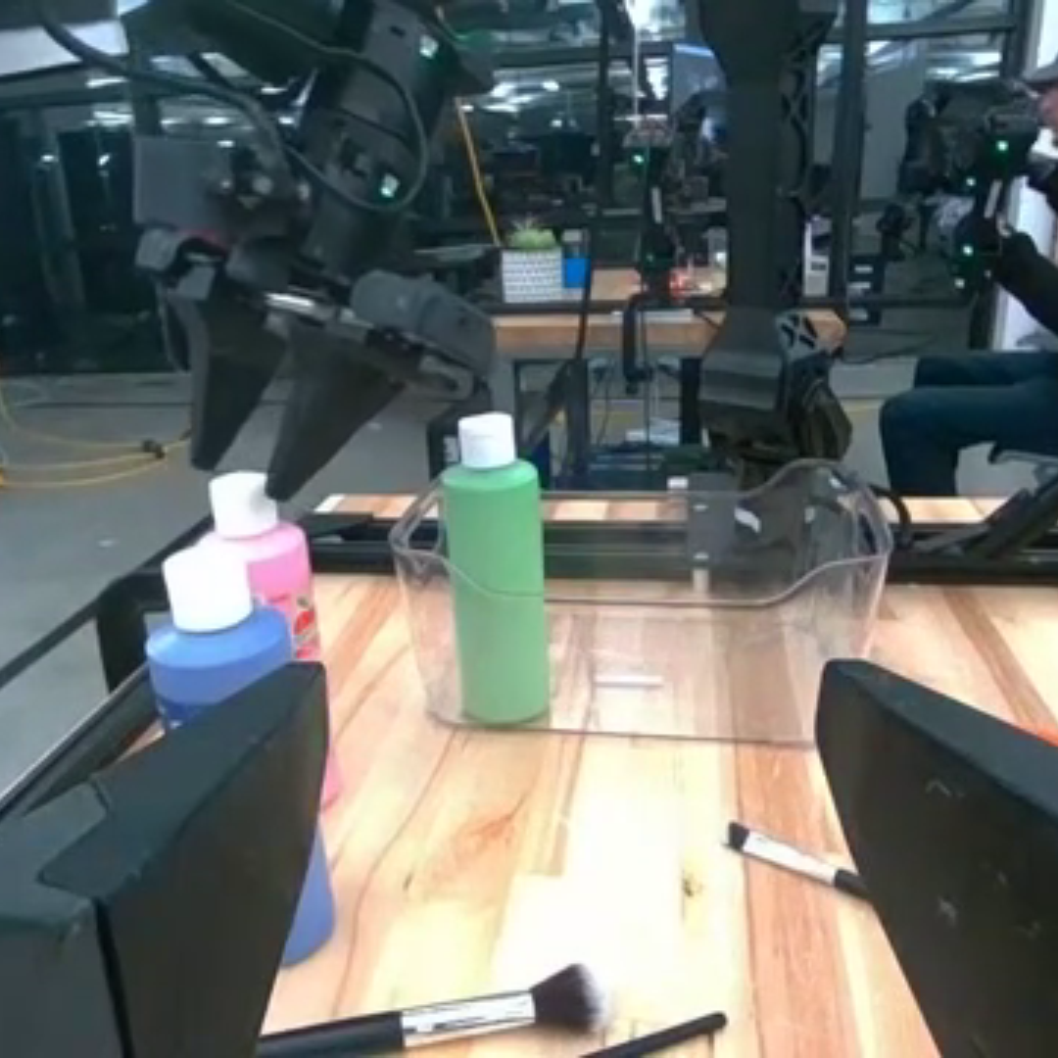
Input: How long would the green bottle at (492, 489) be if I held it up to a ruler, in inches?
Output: It comes to about 6.5 in.
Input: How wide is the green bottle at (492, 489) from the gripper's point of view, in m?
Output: Probably around 0.045 m.
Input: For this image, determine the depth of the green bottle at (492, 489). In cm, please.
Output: 46.2 cm or so.
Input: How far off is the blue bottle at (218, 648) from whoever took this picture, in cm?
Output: The camera is 32.1 cm from the blue bottle at (218, 648).
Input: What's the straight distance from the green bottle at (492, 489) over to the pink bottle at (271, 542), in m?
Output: 0.108 m
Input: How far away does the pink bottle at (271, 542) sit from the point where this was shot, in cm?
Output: Depth: 42.1 cm.
